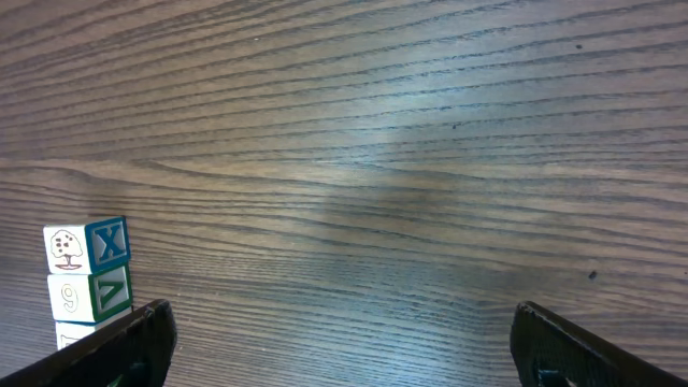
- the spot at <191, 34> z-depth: 20 cm.
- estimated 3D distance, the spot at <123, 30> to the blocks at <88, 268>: 15 cm.
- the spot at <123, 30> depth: 21 cm.
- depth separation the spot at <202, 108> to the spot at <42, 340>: 5 cm.
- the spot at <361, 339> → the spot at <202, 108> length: 17 cm.
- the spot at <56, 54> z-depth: 23 cm.
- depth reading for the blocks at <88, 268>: 20 cm.
